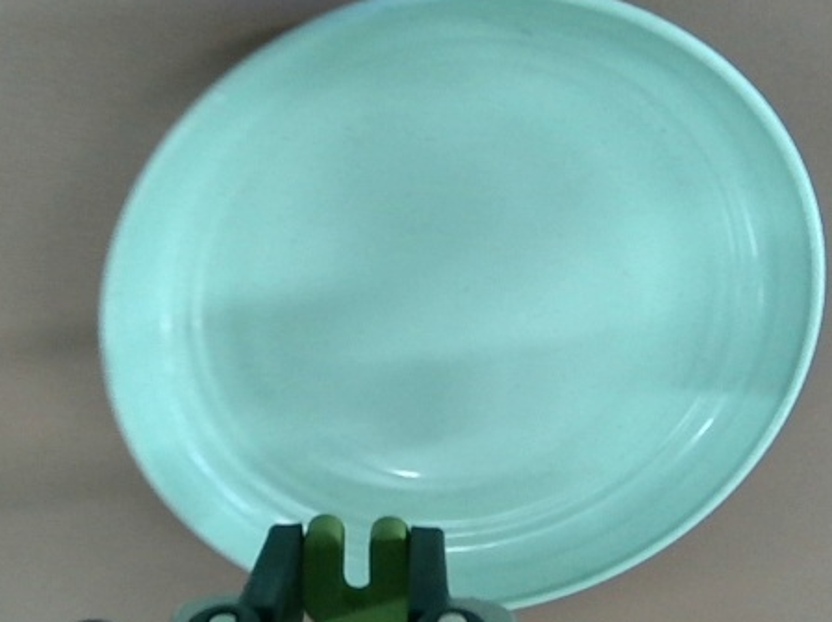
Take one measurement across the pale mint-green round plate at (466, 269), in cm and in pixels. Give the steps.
Real span ≈ 19.2 cm
Edges: (115, 233), (815, 336)
Span in the image = √((815 - 115)² + (336 - 233)²) = 708 px
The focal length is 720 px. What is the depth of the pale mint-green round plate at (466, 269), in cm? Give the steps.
Distance = focal length × real span / span in the image = 720 × 19.2 / 708 = 19.5 cm
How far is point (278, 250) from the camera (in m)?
0.204
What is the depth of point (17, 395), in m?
0.225
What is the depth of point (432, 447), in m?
0.239
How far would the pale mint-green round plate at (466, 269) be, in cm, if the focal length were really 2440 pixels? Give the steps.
Distance = focal length × real span / span in the image = 2440 × 19.2 / 708 = 66.2 cm
